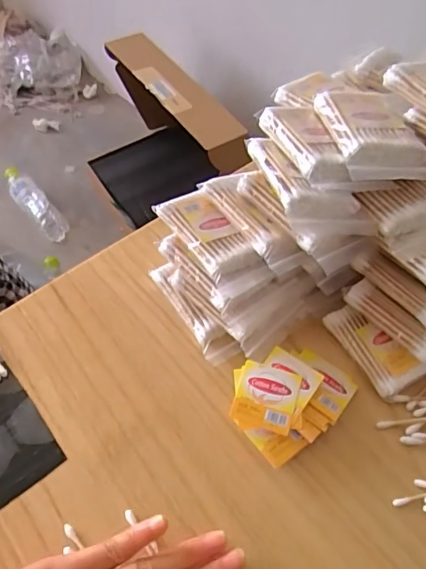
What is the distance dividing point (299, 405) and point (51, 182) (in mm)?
1060

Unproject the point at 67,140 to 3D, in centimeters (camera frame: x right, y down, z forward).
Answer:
(-37.1, -36.6, 124.7)

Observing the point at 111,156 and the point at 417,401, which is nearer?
the point at 417,401

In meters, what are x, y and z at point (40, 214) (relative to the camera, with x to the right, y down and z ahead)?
(-0.380, -0.154, 1.074)

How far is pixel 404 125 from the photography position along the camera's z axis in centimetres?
33.6

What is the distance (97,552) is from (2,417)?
12.0 cm

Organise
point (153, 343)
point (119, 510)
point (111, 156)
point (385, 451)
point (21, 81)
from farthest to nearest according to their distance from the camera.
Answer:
point (21, 81), point (111, 156), point (153, 343), point (385, 451), point (119, 510)

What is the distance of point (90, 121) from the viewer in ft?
4.234

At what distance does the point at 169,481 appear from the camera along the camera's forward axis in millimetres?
310

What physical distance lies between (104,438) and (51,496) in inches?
1.89

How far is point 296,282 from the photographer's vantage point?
36.2 cm

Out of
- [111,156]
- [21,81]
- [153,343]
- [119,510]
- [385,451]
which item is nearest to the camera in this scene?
[119,510]

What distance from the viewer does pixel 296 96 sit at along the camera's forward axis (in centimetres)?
39.0

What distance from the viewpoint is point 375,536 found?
0.976 feet

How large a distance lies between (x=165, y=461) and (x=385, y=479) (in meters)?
0.143

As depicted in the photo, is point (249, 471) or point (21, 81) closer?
point (249, 471)

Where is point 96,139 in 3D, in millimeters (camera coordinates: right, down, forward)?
(-289, -358, 1213)

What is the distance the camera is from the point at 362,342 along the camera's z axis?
0.354m

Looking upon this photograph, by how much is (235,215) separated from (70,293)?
0.149 metres

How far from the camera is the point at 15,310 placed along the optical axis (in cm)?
37.7

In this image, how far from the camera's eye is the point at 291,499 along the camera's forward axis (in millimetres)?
308

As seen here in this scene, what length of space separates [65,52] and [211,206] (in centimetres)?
116.2
